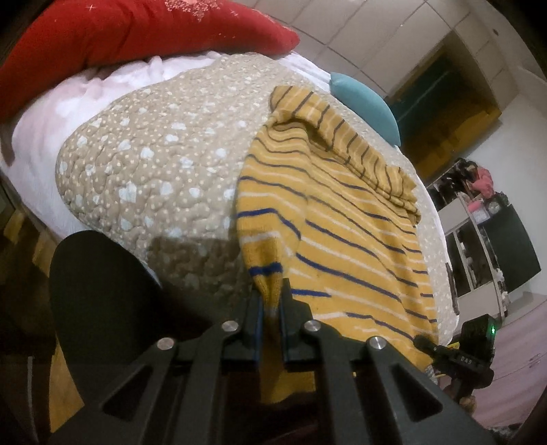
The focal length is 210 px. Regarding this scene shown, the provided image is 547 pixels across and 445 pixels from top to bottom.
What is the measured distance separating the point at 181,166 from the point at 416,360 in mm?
370

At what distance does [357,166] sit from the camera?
0.355 meters

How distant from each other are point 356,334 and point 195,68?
1.600 feet

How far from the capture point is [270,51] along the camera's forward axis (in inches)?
25.41

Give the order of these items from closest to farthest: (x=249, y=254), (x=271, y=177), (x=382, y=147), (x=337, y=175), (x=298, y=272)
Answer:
(x=249, y=254)
(x=298, y=272)
(x=271, y=177)
(x=337, y=175)
(x=382, y=147)

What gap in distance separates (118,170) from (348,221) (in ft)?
0.851

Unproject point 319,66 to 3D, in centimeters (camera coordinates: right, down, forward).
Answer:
(49.9, -166.6, 164.1)

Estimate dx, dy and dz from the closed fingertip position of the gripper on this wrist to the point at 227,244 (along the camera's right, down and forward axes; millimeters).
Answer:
(-37, -21, 46)

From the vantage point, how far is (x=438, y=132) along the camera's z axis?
225.9 centimetres

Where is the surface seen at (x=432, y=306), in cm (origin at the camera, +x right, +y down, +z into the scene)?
(27.2, 12.9, 25.8)

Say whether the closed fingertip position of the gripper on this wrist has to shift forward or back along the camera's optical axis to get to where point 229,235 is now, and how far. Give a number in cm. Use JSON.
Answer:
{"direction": "forward", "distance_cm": 4.7}

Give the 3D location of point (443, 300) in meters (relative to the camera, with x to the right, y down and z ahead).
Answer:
(0.382, 0.158, 0.330)

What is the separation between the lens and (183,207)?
16.4 cm

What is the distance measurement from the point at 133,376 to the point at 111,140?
0.196 m

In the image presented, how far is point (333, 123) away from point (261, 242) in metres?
0.318

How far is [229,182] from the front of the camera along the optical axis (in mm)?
188

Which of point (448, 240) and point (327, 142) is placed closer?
point (327, 142)

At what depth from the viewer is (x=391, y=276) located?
0.249 m

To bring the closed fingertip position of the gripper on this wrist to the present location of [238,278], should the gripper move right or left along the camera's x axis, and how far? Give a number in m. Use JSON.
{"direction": "left", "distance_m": 0.029}

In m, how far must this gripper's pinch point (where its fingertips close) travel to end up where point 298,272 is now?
0.047

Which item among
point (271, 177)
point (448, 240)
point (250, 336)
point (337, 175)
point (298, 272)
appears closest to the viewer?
point (250, 336)

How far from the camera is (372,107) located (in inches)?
28.46

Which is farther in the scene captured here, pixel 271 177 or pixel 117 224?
pixel 271 177

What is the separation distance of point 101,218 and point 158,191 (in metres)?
0.066

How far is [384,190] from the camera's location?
374 millimetres

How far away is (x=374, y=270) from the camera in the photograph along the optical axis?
0.763 feet

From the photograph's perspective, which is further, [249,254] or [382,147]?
[382,147]
